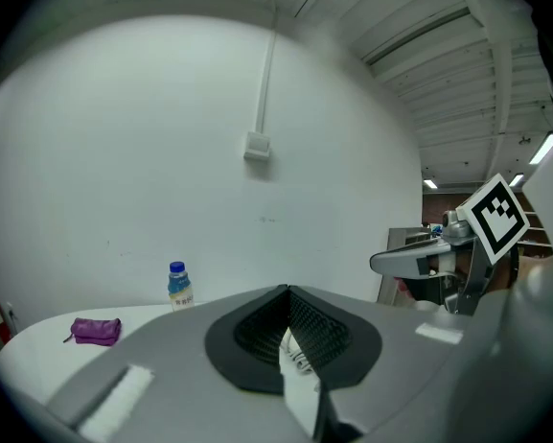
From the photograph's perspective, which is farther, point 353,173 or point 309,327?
point 353,173

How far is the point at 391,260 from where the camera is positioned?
0.135 m

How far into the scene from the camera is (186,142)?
42.6 centimetres

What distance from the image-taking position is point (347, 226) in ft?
2.414

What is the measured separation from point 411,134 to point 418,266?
2.120m

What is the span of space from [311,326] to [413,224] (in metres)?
1.807

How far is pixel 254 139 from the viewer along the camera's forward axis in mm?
472

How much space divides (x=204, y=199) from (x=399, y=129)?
5.829ft

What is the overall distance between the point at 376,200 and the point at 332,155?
46.8cm

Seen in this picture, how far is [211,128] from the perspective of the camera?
0.452 m

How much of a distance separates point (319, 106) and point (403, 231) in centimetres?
100.8

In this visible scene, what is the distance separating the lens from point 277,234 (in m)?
0.581

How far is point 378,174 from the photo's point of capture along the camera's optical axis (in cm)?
84.1

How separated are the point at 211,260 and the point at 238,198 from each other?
0.243m

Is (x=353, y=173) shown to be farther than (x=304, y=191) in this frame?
Yes

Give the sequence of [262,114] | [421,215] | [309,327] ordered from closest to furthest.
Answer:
[309,327], [262,114], [421,215]

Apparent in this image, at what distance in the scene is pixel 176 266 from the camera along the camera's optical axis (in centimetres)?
34.3

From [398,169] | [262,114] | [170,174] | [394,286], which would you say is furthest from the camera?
[398,169]

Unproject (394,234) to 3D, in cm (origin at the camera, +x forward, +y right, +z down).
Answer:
(90.3, 89.1, 10.5)

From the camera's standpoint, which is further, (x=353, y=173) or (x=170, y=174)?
(x=353, y=173)

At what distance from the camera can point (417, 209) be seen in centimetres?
121.7

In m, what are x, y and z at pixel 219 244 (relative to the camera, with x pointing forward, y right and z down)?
(0.500, -0.201, 0.084)

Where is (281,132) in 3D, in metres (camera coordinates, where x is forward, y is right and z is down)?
(0.556, 0.016, -0.377)
